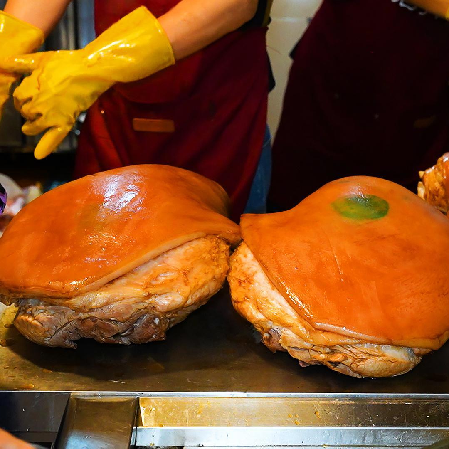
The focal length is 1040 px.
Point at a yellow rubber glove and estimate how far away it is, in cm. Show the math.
Location: (86, 75)
Edge pixels: (22, 113), (163, 29)
Size in the image = √((163 − 22)² + (113 − 29)²) = 164 px
True size ≈ 22.4 cm
Depth = focal length × true size / size in the image = 1040 × 22.4 / 164 = 142.0 cm
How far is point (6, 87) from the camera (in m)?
1.43
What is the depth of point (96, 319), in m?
1.14
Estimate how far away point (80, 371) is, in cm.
114.2
